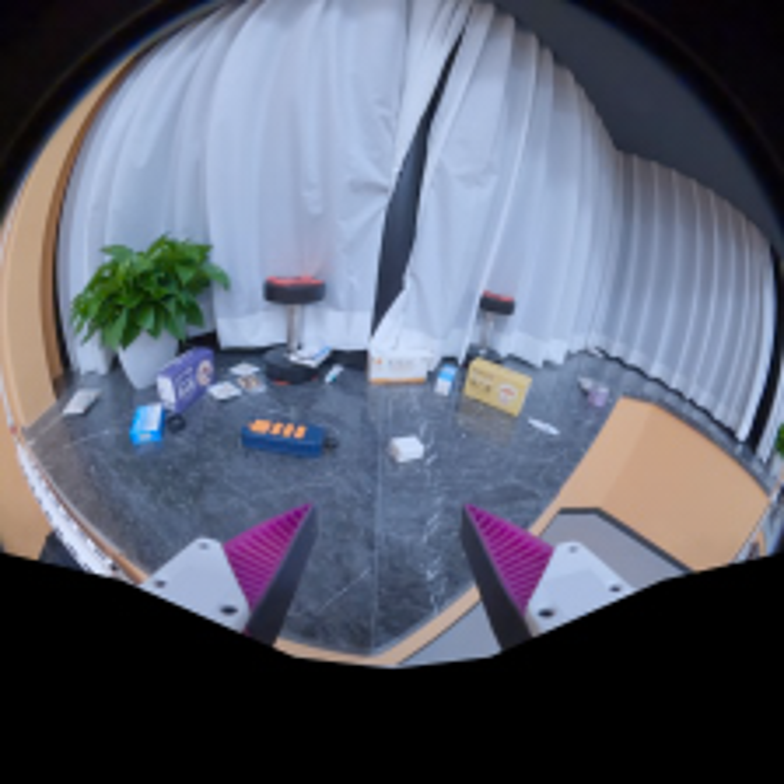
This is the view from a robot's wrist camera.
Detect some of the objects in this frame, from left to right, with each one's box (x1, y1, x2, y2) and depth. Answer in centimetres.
- blue box: [130, 402, 164, 444], 48.9 cm
- purple box: [158, 346, 214, 413], 60.0 cm
- black round object: [168, 413, 186, 434], 53.9 cm
- white packet: [206, 382, 242, 399], 70.2 cm
- blue box: [242, 420, 326, 458], 53.3 cm
- black round object: [262, 346, 318, 385], 76.9 cm
- black round object: [266, 276, 326, 304], 67.7 cm
- black red stool: [266, 276, 326, 385], 68.0 cm
- white curtain: [374, 4, 620, 364], 83.3 cm
- small white box: [388, 438, 424, 462], 56.9 cm
- yellow box: [462, 357, 532, 416], 81.9 cm
- black red stool: [466, 290, 514, 364], 94.8 cm
- black round object: [480, 290, 514, 315], 94.3 cm

